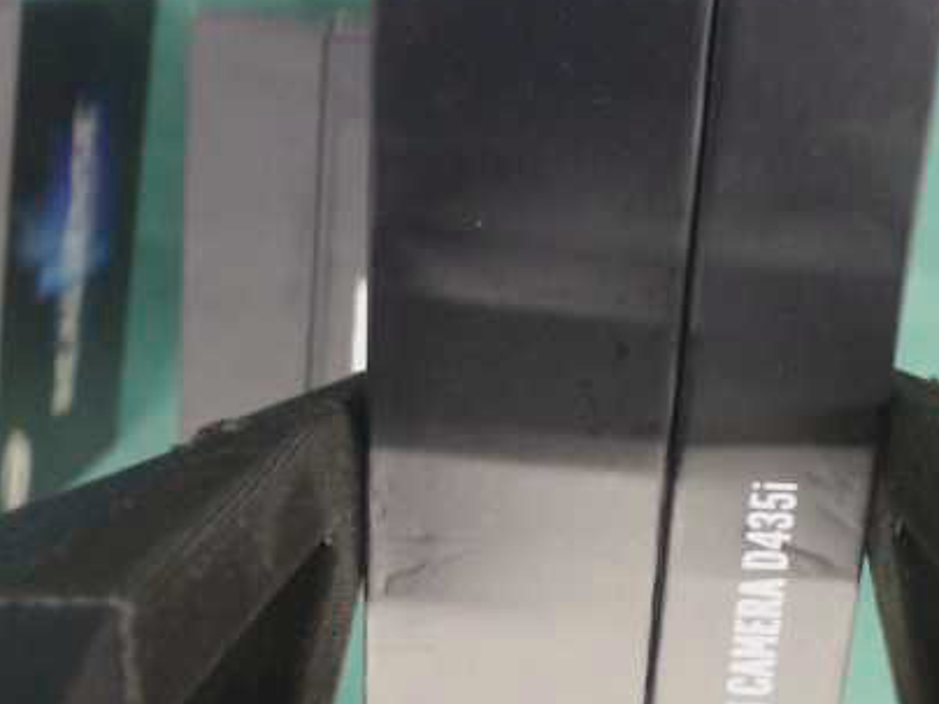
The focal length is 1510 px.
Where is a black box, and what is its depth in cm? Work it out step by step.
Pixel: (654, 319)
Edge pixels: (371, 324), (898, 329)
Apparent size = sqrt((898 - 371)^2 + (329 - 324)^2) = 527 px
Physical size: about 5.0 cm
Depth = focal length * physical size / apparent size = 1510 * 5.0 / 527 = 14.3 cm
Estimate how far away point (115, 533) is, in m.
0.104
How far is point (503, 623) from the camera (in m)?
0.154
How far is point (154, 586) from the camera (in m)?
0.097
